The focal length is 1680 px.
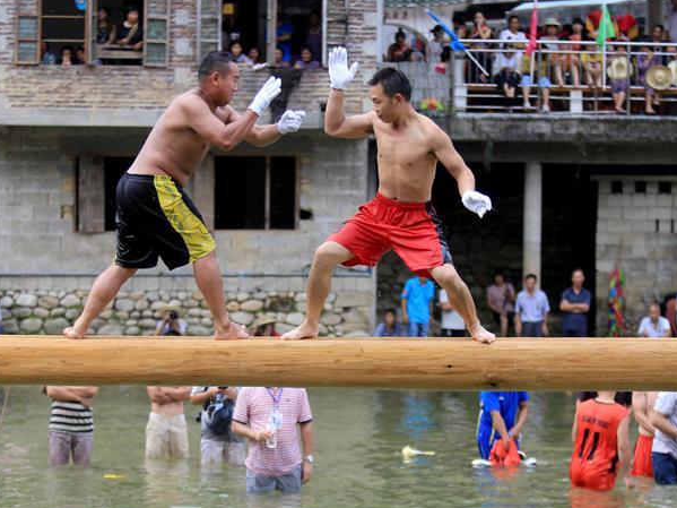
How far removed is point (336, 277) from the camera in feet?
85.6

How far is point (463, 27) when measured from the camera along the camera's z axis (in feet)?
90.3

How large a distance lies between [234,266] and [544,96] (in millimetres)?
5476

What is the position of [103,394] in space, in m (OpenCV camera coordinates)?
(-3.19, 1.91, 23.00)

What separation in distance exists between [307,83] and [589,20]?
4.99 meters

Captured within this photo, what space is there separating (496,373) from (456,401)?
12.8 m

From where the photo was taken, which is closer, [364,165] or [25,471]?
[25,471]

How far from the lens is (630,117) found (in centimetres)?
2572

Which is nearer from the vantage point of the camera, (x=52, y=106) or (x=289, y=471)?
(x=289, y=471)

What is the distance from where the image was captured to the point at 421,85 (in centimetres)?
2608

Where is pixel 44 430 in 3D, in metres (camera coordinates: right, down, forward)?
(-3.35, 2.01, 19.29)

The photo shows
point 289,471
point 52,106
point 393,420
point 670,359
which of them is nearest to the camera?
point 670,359

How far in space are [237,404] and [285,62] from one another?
12.8 meters

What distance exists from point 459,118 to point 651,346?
15.7 meters

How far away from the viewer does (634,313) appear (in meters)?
26.7

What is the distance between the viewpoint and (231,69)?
33.7ft

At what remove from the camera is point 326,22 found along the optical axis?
2603cm

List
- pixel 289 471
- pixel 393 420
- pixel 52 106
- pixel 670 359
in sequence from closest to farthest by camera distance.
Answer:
pixel 670 359 → pixel 289 471 → pixel 393 420 → pixel 52 106

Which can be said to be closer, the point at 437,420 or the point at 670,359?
the point at 670,359

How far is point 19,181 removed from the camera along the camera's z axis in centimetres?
2651

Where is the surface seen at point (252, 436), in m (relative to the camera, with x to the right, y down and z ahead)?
(-0.70, 1.48, 13.76)

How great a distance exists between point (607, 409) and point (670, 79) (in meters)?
12.6

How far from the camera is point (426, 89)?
85.5 ft
